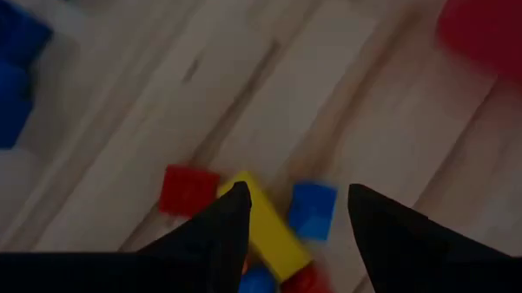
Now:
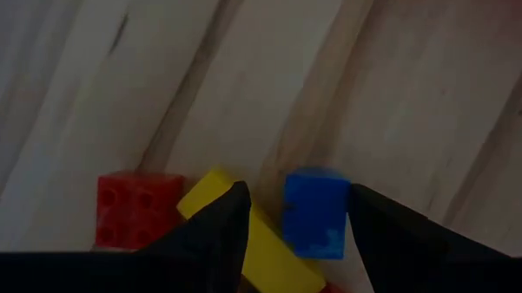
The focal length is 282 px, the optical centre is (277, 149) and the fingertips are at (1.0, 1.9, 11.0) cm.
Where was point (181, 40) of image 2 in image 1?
[233, 80]
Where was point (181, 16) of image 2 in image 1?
[235, 65]
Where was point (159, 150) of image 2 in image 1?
[206, 153]
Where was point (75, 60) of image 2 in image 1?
[158, 85]
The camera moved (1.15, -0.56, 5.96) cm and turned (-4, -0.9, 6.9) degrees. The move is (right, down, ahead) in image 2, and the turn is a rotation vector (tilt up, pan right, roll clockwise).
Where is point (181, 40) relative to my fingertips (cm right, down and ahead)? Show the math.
In image 1: (233, 80)
Lens distortion: small
With the camera's turn undone = (233, 80) rotated by (4, 0.9, -6.9) degrees = (227, 65)
Disparity in x = 227 - 181 = 46 px
Pixels from centre = 227 - 277 = -50 px
Depth = (focal length × move right - pixels from centre × move ahead) / disparity = (282 × 1.15 - (-50) × 5.96) / 46 = (324.3 - (-298)) / 46 = 622.3 / 46 = 13.5 cm
Right of the camera = (x - centre x) × depth / focal length = (181 - 277) × 13.5 / 282 = -4.6 cm
Down from the camera = (y - centre y) × depth / focal length = (40 - 149) × 13.5 / 282 = -5.2 cm
From the fingertips = (right, down, depth) - fingertips = (-4.6, -5.2, 13.5) - (1.0, 1.9, 11.0) = (-5.6, -7.1, 2.5) cm
Between the fingers? no
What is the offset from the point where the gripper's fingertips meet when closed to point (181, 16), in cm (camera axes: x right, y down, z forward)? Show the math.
In image 1: (235, 65)
Lens distortion: small
With the camera's turn undone = (235, 65) rotated by (4, 0.9, -6.9) degrees = (227, 49)
Disparity in x = 227 - 181 = 46 px
Pixels from centre = 227 - 277 = -50 px
Depth = (focal length × move right - pixels from centre × move ahead) / disparity = (282 × 1.15 - (-50) × 5.96) / 46 = (324.3 - (-298)) / 46 = 622.3 / 46 = 13.5 cm
Right of the camera = (x - centre x) × depth / focal length = (181 - 277) × 13.5 / 282 = -4.6 cm
Down from the camera = (y - centre y) × depth / focal length = (16 - 149) × 13.5 / 282 = -6.4 cm
From the fingertips = (right, down, depth) - fingertips = (-4.6, -6.4, 13.5) - (1.0, 1.9, 11.0) = (-5.6, -8.3, 2.5) cm
Between the fingers? no
